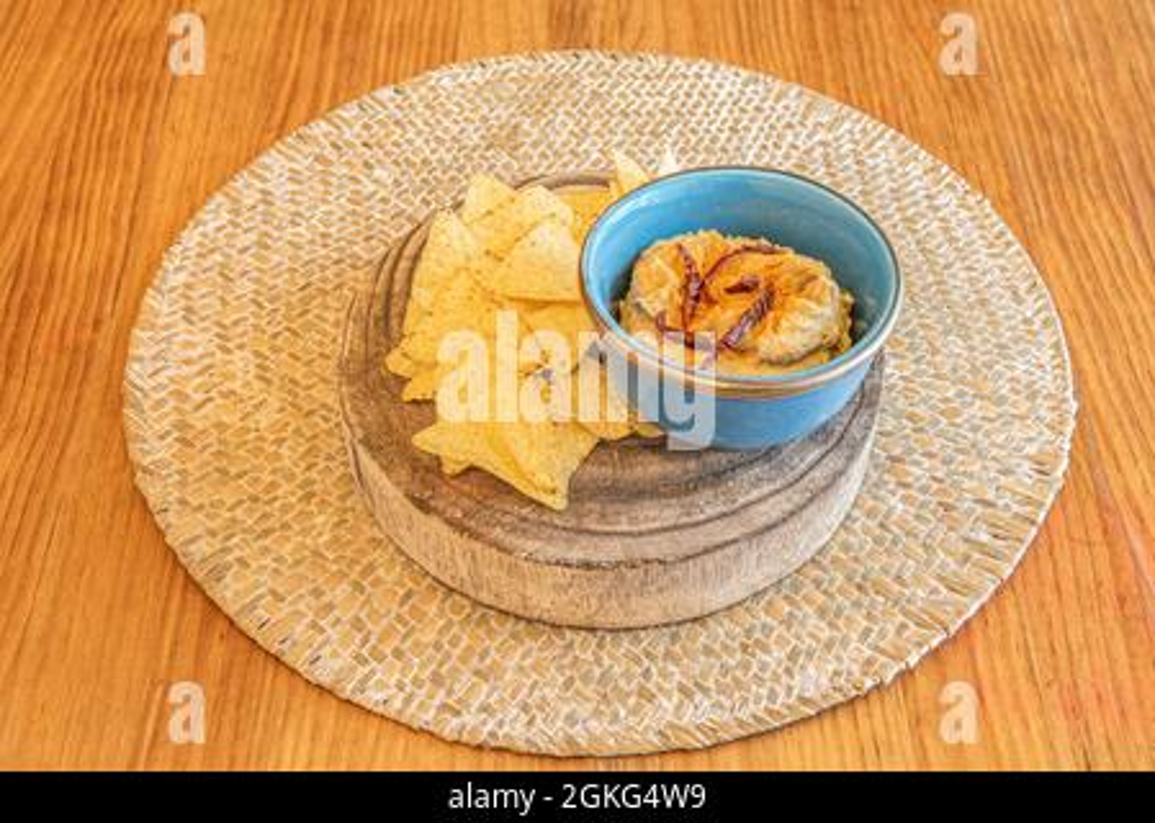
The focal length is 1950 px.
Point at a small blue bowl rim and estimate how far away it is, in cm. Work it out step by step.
Pixel: (747, 381)
Endpoints: (580, 271), (891, 330)
Size in the image = sqrt((891 - 580)^2 + (330 - 271)^2) = 317 px
Actual size: about 11.4 cm
Depth = focal length * actual size / size in the image = 1950 * 11.4 / 317 = 70.1 cm
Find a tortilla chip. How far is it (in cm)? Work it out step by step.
Pixel: (441, 266)
Endpoints: (407, 333), (461, 222)
Size in the image = sqrt((461 - 407)^2 + (333 - 222)^2) = 123 px
Actual size: about 5.0 cm
Depth = focal length * actual size / size in the image = 1950 * 5.0 / 123 = 79.3 cm
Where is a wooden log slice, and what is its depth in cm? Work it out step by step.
Pixel: (613, 510)
Endpoints: (351, 448), (824, 541)
Size in the image = sqrt((824 - 351)^2 + (541 - 448)^2) = 482 px
Actual size: about 18.4 cm
Depth = focal length * actual size / size in the image = 1950 * 18.4 / 482 = 74.4 cm
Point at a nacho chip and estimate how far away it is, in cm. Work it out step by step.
Pixel: (520, 219)
Endpoints: (479, 240), (562, 201)
Size in the image = sqrt((562 - 479)^2 + (240 - 201)^2) = 92 px
Actual size: about 3.7 cm
Depth = focal length * actual size / size in the image = 1950 * 3.7 / 92 = 78.4 cm
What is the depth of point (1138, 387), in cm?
85.2
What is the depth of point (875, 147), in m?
0.959
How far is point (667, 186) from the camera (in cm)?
75.8
